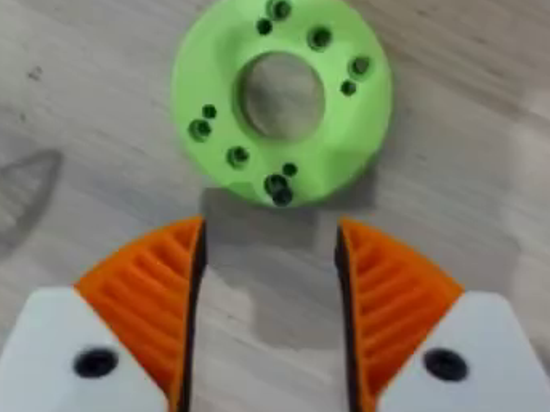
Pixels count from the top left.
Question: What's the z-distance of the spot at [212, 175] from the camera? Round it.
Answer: Approximately 25 cm.

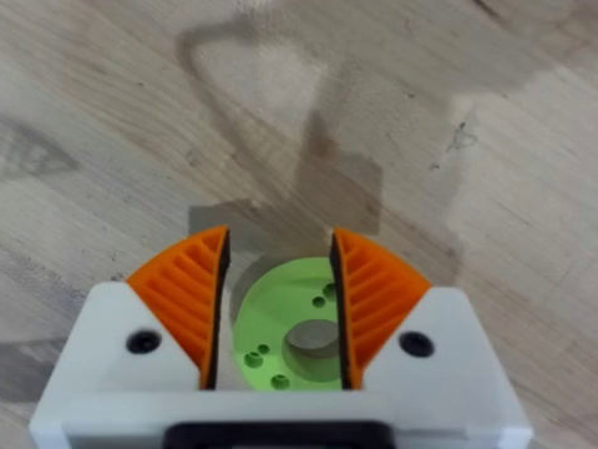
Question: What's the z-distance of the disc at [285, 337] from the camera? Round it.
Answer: Approximately 24 cm.

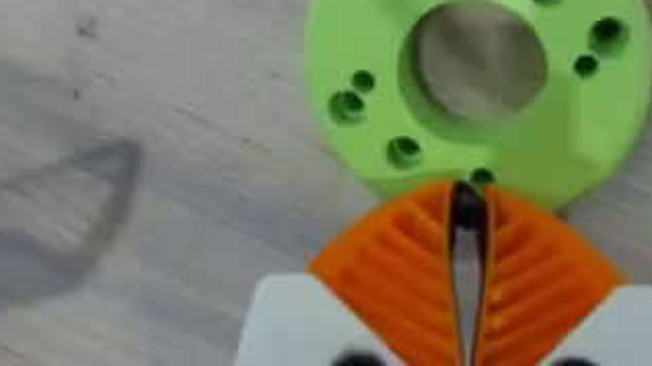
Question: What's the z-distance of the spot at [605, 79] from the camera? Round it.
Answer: Approximately 18 cm.

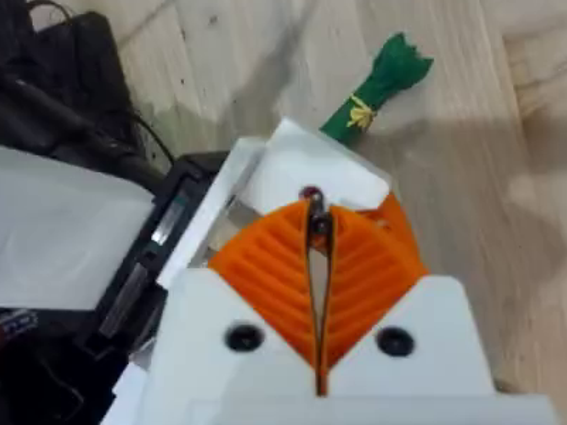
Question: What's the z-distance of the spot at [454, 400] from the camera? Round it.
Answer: Approximately 10 cm.

